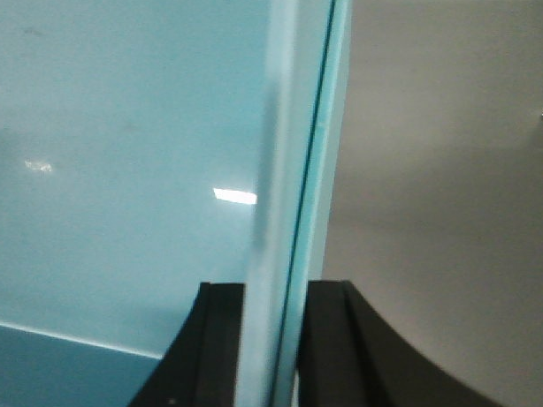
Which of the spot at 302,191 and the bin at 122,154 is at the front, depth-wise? The spot at 302,191
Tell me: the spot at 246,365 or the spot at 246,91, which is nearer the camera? The spot at 246,365
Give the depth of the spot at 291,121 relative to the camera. 8.3 centimetres
